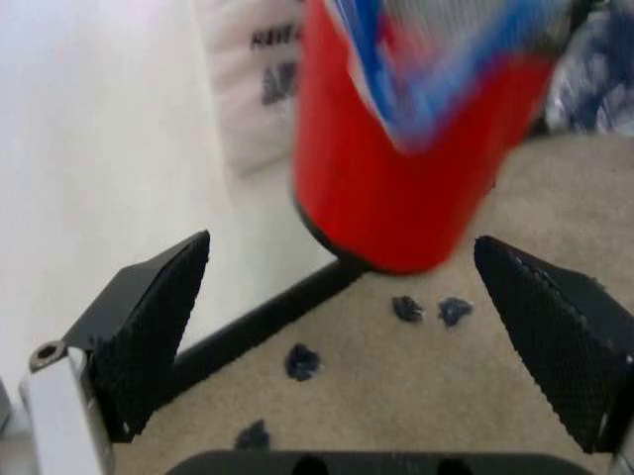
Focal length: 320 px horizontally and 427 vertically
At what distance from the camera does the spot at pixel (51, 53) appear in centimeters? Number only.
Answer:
31.4
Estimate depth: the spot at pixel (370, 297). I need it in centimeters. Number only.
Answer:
58.5
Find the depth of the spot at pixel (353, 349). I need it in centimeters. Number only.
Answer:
51.0
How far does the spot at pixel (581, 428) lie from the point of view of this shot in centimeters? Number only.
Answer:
7.8
